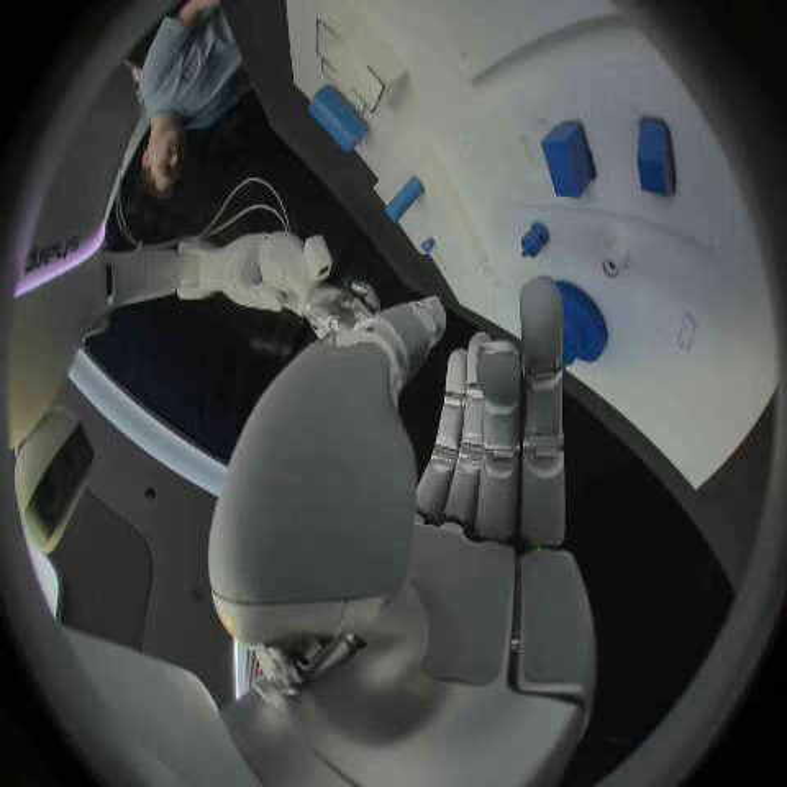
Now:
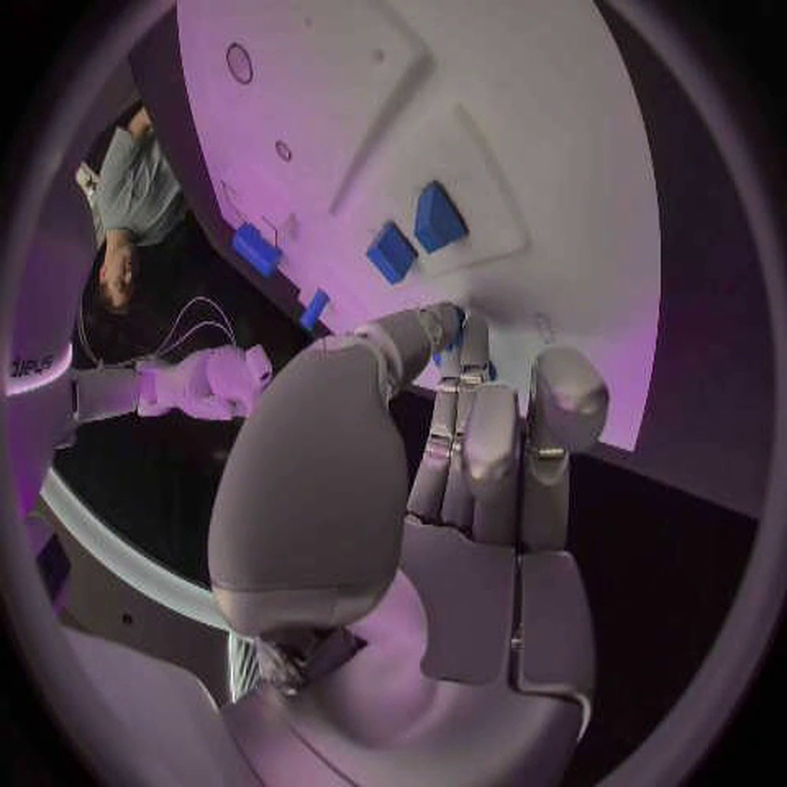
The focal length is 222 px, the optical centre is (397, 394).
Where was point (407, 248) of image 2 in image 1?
[588, 163]
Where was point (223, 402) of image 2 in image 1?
[273, 291]
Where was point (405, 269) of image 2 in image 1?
[582, 188]
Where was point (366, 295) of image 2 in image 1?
[479, 199]
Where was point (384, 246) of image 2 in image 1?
[570, 148]
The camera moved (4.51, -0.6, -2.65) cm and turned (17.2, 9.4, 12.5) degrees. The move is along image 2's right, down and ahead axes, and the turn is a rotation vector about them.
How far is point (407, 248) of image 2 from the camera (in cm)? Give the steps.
In image 1: (588, 163)
Lens distortion: too large to triangulate
Estimated depth ≈ 11.0 cm
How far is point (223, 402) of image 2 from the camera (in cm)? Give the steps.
In image 1: (273, 291)
Lens distortion: too large to triangulate
Estimated depth ≈ 33.3 cm
